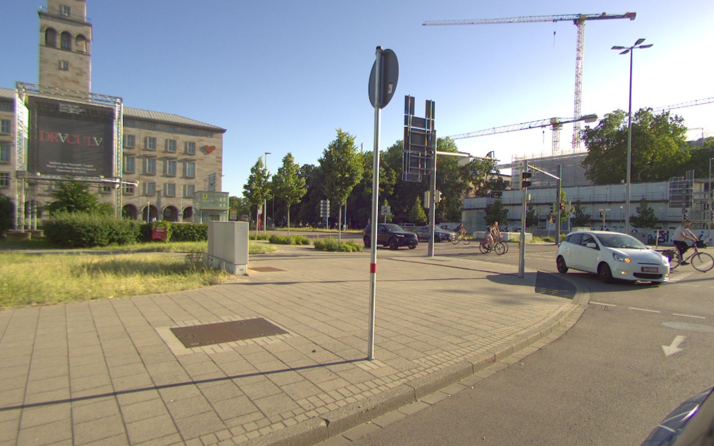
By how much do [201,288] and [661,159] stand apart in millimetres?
77481

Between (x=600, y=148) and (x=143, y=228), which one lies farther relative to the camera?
(x=600, y=148)

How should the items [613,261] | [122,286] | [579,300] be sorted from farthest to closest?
[613,261] → [579,300] → [122,286]

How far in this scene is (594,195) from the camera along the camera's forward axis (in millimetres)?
66156

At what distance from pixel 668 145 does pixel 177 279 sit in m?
78.0

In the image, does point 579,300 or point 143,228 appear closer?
point 579,300

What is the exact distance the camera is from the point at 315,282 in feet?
30.5

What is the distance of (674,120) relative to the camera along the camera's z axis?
7021cm

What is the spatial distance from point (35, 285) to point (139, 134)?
7845cm

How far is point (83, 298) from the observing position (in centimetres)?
642

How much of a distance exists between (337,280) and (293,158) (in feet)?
66.5

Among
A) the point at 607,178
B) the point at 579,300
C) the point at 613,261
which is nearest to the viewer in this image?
the point at 579,300

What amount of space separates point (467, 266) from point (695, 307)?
7.03 m

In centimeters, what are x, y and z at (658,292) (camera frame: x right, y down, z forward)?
(729, 161, 992)

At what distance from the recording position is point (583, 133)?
7428cm

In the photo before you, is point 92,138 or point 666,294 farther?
point 92,138

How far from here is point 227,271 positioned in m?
10.4

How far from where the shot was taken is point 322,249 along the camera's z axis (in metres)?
20.4

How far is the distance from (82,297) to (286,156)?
22.7 meters

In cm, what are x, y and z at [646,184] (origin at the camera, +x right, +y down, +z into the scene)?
(4244, -547, 6016)

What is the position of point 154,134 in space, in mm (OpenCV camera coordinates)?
(-38537, -16126, 75622)

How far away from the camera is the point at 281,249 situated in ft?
64.3

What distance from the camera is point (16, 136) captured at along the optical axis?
22.2 meters
